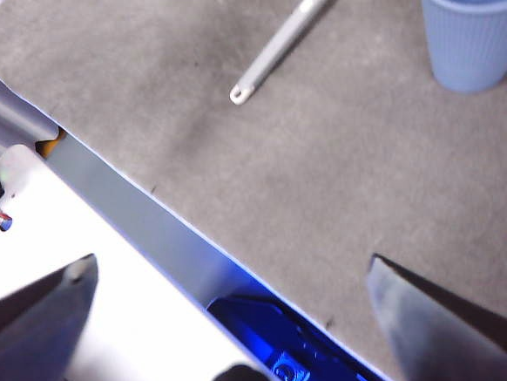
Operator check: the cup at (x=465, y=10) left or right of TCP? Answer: Right for the cup at (x=465, y=10).
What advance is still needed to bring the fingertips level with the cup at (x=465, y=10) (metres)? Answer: The cup at (x=465, y=10): 0.15 m.
